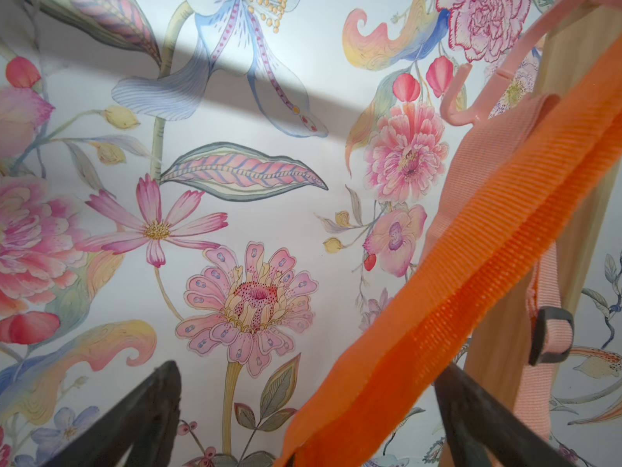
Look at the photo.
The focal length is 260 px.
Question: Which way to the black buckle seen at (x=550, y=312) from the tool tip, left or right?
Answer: right

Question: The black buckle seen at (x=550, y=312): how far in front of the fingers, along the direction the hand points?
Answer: ~0.035 meters

